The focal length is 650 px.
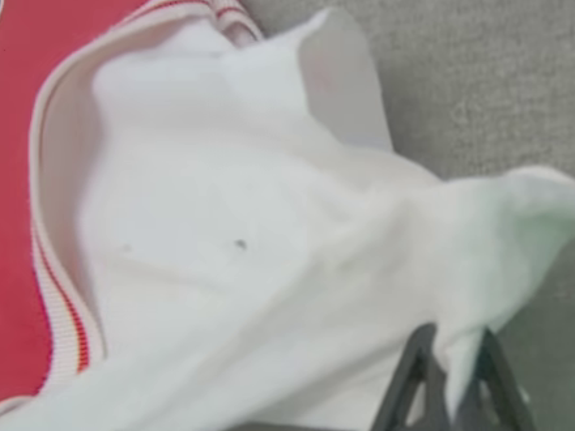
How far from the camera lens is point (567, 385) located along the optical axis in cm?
10.2

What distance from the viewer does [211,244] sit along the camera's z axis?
135 mm

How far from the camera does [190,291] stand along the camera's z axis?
0.447 feet

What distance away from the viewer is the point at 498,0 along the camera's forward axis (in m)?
0.137

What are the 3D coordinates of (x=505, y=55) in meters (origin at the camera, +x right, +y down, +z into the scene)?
(0.045, -0.034, 0.131)

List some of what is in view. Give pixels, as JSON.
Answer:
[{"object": "bunched white sleeve", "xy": [264, 259]}]

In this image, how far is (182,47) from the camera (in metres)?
0.163

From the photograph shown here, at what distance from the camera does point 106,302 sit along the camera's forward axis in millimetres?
154

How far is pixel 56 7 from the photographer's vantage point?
20.3cm

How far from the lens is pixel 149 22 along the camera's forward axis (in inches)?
6.60

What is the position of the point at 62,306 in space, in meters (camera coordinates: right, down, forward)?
(-0.050, 0.021, 0.159)
